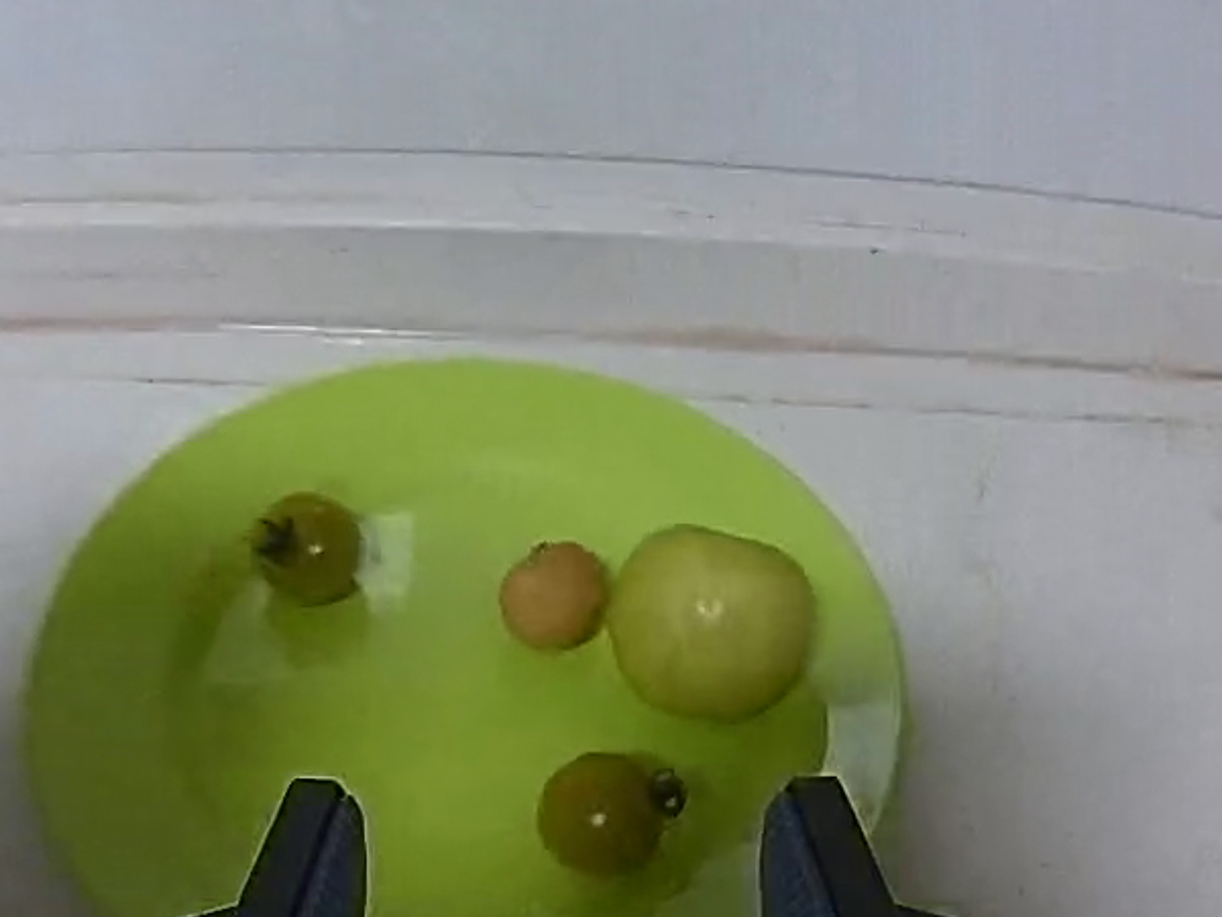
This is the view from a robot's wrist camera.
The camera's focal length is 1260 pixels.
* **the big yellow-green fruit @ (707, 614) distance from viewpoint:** 11 inches
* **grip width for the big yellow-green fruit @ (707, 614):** 2 inches
